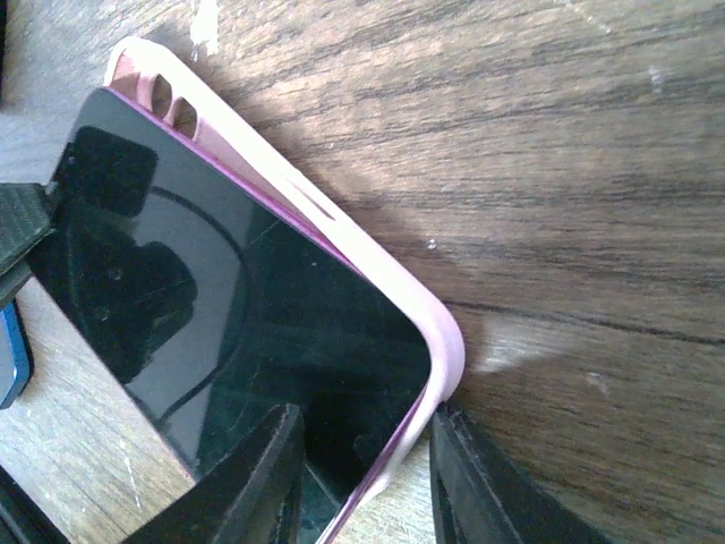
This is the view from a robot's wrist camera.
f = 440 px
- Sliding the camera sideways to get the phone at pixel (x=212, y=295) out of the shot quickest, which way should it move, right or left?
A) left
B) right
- B) right
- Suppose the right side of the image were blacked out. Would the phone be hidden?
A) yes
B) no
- B) no
